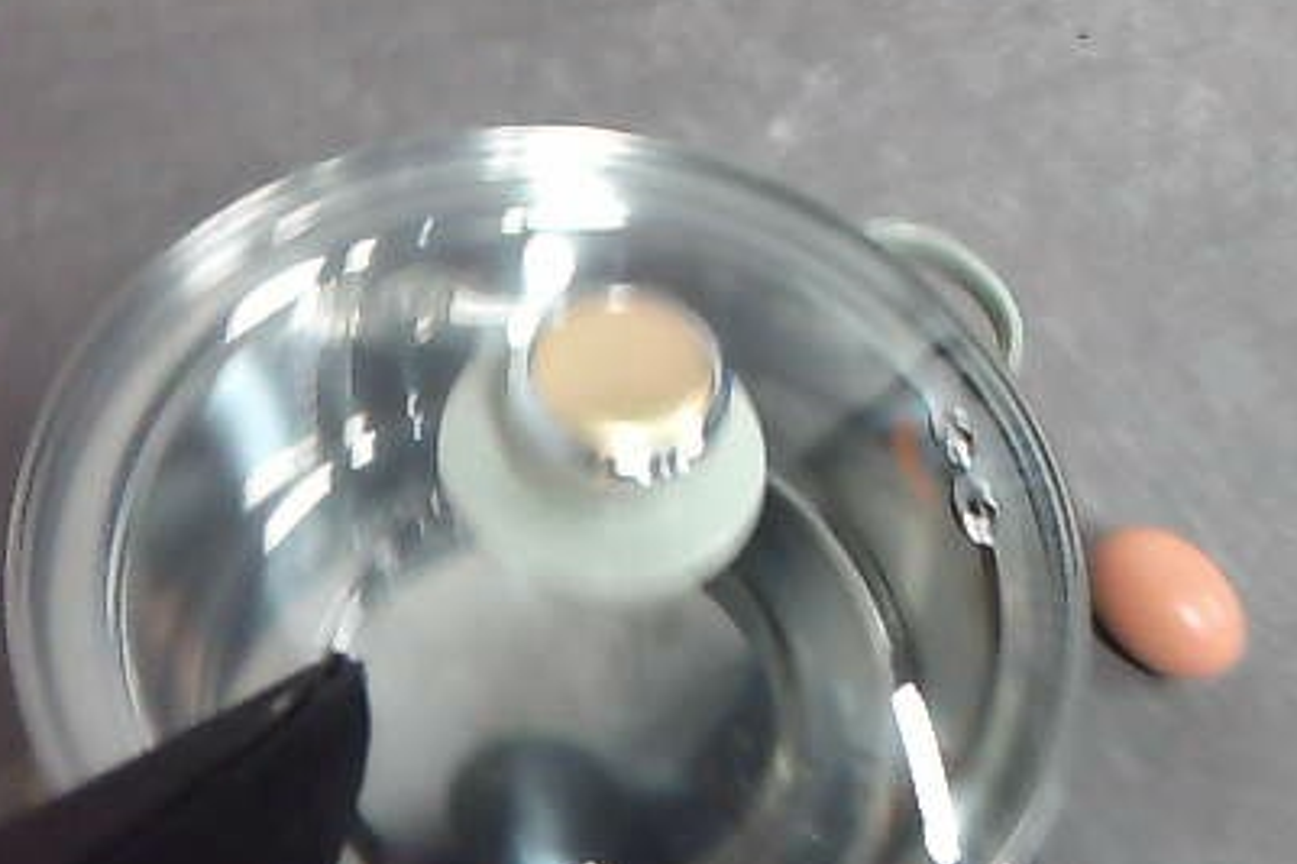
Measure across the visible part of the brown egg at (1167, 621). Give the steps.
Real size ≈ 4.9 cm
Edges: (1167, 532), (1167, 674)
Apparent size = 674 − 532 = 142 px
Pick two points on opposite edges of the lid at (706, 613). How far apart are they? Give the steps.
Real size ≈ 23.7 cm
Edges: (11, 544), (1082, 651)
Apparent size = √((1082 − 11)² + (651 − 544)²) = 1076 px
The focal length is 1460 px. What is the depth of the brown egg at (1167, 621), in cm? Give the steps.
Depth = focal length × real size / apparent size = 1460 × 4.9 / 142 = 50.4 cm
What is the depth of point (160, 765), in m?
0.105
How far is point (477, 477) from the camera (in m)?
0.304
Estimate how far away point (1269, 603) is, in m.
0.547
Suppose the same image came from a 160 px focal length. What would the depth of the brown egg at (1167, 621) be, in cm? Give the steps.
Depth = focal length × real size / apparent size = 160 × 4.9 / 142 = 5.5 cm
